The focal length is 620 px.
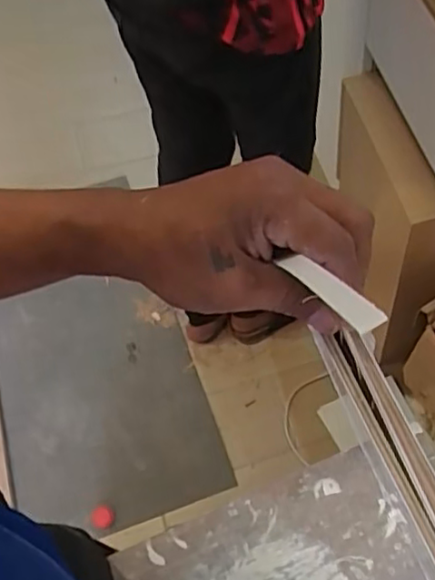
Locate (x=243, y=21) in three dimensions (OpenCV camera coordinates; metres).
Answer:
(0.036, -0.313, 0.780)

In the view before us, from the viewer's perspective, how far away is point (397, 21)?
1.077m

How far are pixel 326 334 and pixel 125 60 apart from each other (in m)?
1.802

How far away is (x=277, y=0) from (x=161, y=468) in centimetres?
98.9

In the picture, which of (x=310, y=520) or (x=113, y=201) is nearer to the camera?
(x=113, y=201)

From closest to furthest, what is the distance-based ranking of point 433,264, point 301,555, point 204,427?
point 301,555
point 433,264
point 204,427

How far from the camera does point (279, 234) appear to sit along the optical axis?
296 mm

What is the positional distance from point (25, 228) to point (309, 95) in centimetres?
66.7

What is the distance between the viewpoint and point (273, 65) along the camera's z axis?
0.846 meters

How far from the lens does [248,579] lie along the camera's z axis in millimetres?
706

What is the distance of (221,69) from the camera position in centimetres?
86.9

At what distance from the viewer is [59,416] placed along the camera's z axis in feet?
4.801

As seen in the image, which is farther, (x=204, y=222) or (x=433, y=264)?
(x=433, y=264)

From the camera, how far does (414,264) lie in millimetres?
1079

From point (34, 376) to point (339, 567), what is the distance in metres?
0.991

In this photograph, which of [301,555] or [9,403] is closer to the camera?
[301,555]

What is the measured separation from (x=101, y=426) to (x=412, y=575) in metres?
0.920

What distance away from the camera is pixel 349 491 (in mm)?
744

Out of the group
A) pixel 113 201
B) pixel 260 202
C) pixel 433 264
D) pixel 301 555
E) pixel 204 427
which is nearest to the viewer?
pixel 260 202

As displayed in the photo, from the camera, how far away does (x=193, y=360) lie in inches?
58.64

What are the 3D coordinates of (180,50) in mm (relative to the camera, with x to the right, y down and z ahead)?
(-43, -310, 878)

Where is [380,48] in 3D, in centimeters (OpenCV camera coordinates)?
(29.8, -43.0, 114.3)

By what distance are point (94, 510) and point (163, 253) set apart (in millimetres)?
1138
